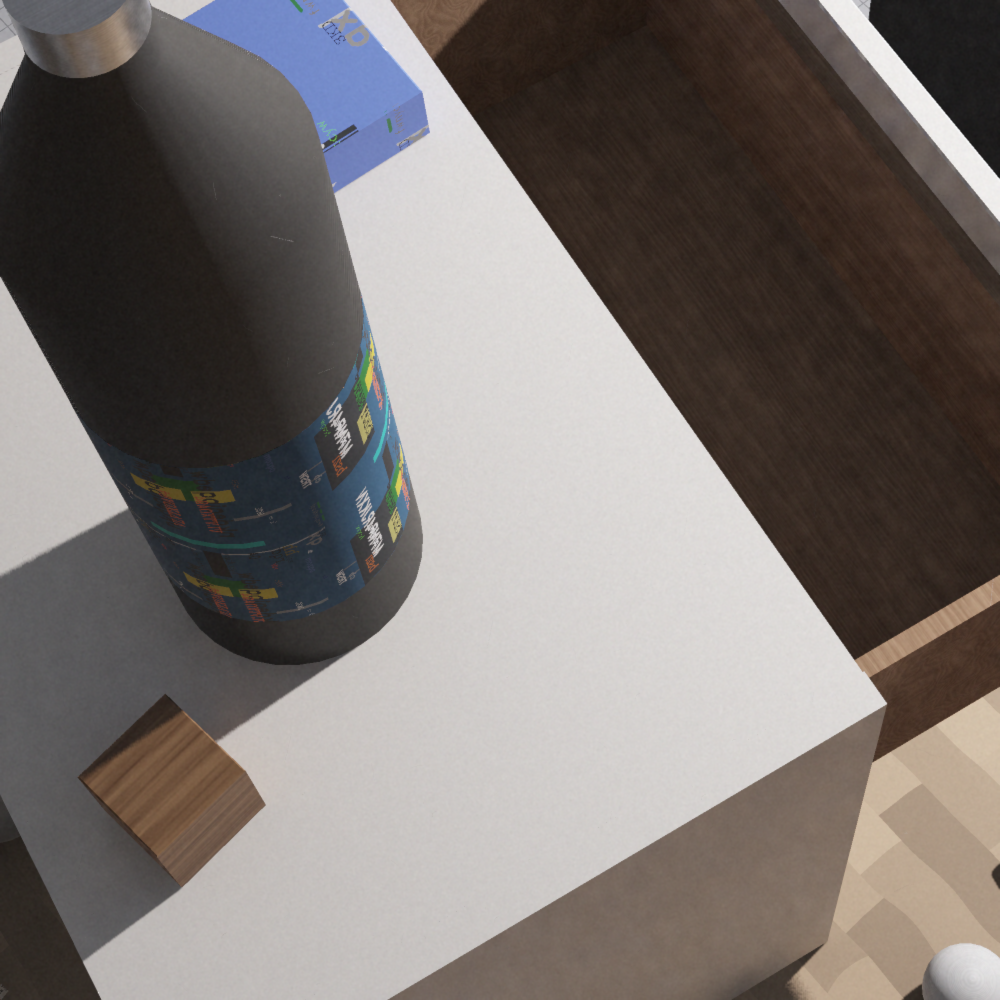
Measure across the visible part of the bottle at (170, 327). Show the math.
Real size ≈ 8.5 cm
Opposite edges: (47, 361), (356, 278)
Size in pixels = √((356 - 47)² + (361 - 278)²) = 320 px
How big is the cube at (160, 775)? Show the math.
Real size ≈ 5.0 cm
Opposite edges: (121, 735), (226, 842)
Size in pixels = √((226 - 121)² + (842 - 735)²) = 150 px
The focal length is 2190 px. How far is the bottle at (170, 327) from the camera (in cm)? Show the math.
Depth = focal length × real size / size in pixels = 2190 × 8.5 / 320 = 58.2 cm
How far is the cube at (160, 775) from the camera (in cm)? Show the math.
Depth = focal length × real size / size in pixels = 2190 × 5.0 / 150 = 73.0 cm
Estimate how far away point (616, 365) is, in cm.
77.9
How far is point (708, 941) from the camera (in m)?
0.878
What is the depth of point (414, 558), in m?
0.741
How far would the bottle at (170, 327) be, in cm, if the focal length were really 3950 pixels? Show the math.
Depth = focal length × real size / size in pixels = 3950 × 8.5 / 320 = 104.9 cm
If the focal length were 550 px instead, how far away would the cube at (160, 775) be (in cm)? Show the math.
Depth = focal length × real size / size in pixels = 550 × 5.0 / 150 = 18.3 cm
